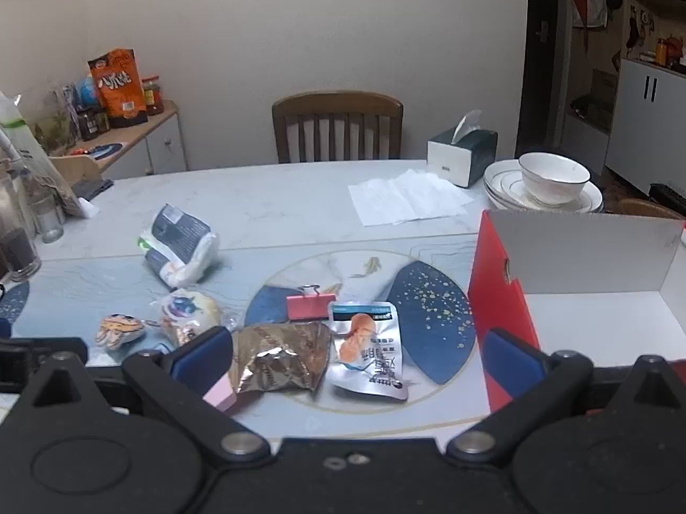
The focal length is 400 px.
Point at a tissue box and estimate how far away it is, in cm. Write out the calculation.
Location: (461, 163)
Opposite edges: (460, 186), (462, 137)
Apparent size = sqrt((462 - 460)^2 + (186 - 137)^2) = 49 px
Physical size: about 8.8 cm
Distance = focal length * physical size / apparent size = 400 * 8.8 / 49 = 71.8 cm
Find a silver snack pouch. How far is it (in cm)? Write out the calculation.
Location: (367, 335)
Opposite edges: (336, 350), (402, 350)
Apparent size = 402 - 336 = 66 px
Physical size: about 6.2 cm
Distance = focal length * physical size / apparent size = 400 * 6.2 / 66 = 37.6 cm
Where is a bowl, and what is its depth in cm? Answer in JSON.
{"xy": [555, 168], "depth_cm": 57.1}
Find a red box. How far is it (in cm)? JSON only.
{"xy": [613, 290], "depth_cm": 41.7}
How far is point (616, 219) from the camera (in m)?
0.372
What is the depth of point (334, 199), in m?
0.647
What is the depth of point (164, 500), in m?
0.039
